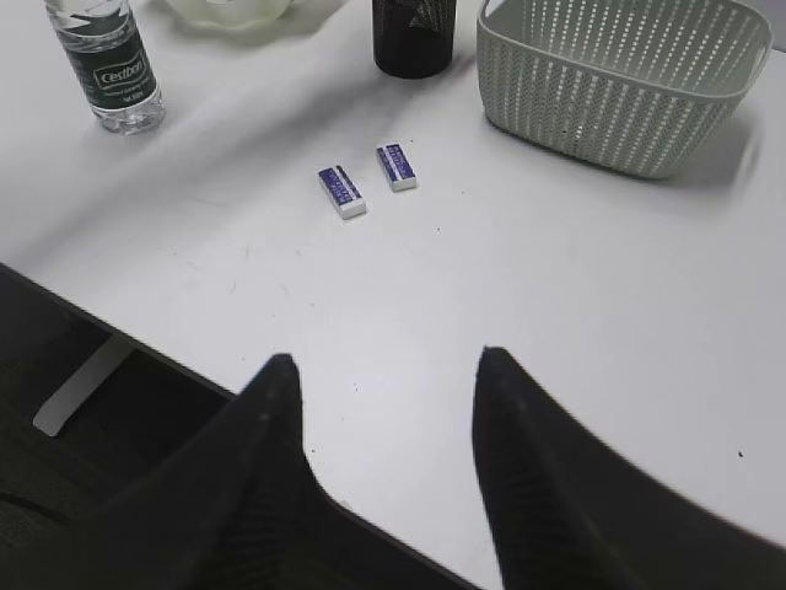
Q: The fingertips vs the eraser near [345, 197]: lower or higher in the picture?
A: lower
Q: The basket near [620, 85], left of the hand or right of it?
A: right
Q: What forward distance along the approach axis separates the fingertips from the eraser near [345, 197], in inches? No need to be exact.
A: 13 inches
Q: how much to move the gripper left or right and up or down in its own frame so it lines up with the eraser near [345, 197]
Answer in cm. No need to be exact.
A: 3 centimetres left, 6 centimetres down
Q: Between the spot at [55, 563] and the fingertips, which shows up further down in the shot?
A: the spot at [55, 563]
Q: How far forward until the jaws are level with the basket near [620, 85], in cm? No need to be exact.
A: 33 centimetres
